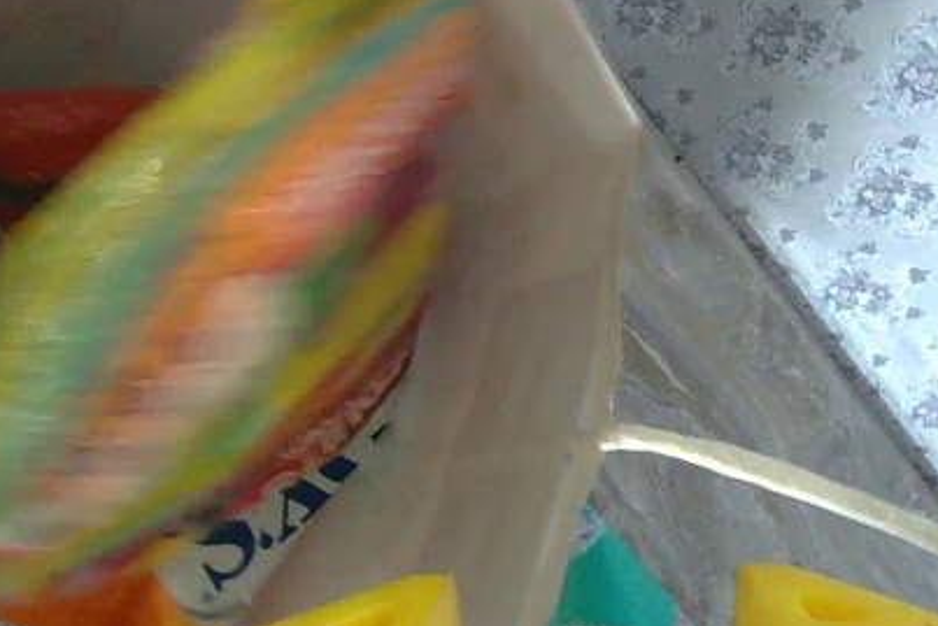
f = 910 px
In the direction the gripper is pointing, would moving 8 cm take the fingertips beyond the blurred orange snack packet at (194, 292)? Yes or no? yes
the spot where the blurred orange snack packet at (194, 292) is: what camera-relative move (left/right, up/down, forward/back) gets the red packet at (29, 129) there? Use cm. A rough figure will do. right 8 cm, then down 4 cm, then back 8 cm
